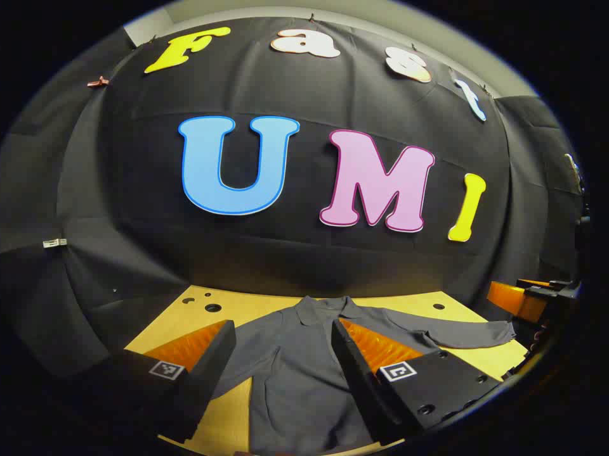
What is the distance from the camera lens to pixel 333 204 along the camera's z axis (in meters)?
0.56

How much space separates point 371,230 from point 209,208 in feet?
1.58

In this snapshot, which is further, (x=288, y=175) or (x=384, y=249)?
(x=384, y=249)

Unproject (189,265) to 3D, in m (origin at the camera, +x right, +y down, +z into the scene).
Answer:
(-0.389, 0.147, 0.603)

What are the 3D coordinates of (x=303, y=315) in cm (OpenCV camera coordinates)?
(0.2, 31.0, 57.9)

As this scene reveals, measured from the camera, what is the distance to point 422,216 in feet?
1.95

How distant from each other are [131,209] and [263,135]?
50.5 cm

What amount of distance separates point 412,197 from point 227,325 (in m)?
0.62

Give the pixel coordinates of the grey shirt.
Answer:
(292,387)

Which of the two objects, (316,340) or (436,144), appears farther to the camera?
(436,144)

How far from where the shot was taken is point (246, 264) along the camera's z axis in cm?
61.4

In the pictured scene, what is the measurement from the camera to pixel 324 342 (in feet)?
1.50

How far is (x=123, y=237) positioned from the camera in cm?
50.1

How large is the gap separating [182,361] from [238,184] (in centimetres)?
50.5

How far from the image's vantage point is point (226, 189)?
51.2 cm

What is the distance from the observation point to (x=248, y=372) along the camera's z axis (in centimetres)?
30.8

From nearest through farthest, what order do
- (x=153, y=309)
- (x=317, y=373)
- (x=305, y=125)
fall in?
(x=317, y=373) → (x=305, y=125) → (x=153, y=309)

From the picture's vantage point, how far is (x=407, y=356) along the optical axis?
0.08 m

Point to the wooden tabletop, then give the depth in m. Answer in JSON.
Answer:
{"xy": [235, 304], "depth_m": 0.595}
